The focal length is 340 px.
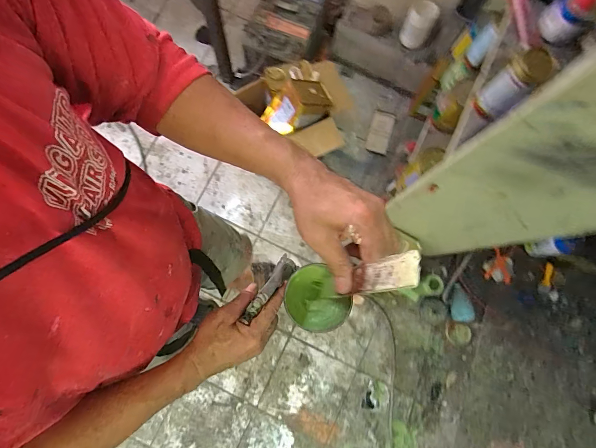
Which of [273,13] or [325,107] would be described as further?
[273,13]

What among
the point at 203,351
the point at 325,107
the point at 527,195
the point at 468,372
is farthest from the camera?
the point at 468,372

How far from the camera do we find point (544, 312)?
1.346 m

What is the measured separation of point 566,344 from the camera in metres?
1.284

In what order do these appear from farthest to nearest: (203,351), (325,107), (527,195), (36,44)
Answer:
(325,107)
(527,195)
(203,351)
(36,44)

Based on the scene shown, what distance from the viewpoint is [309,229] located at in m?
0.334

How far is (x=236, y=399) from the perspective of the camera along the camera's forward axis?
50.15 inches

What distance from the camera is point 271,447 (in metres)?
1.238

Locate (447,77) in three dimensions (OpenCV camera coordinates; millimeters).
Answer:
(445, -434, 1026)

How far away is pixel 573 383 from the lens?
128.6 cm

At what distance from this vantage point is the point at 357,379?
130.8 cm

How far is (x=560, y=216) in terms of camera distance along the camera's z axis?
0.657 meters

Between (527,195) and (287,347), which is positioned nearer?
(527,195)

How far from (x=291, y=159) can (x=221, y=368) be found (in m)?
0.277

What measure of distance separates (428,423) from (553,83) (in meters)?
1.277

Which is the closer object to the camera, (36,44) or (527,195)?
(36,44)

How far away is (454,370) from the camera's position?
1.305 meters

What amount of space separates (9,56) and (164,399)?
35.3cm

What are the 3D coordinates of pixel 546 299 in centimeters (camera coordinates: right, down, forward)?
(99.9, 30.5, 137.6)

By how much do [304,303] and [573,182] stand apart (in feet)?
1.570

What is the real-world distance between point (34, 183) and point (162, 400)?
28.9 cm

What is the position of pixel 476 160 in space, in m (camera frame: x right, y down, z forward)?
(0.328, -0.117, 0.632)

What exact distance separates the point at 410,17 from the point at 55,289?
143.0 centimetres
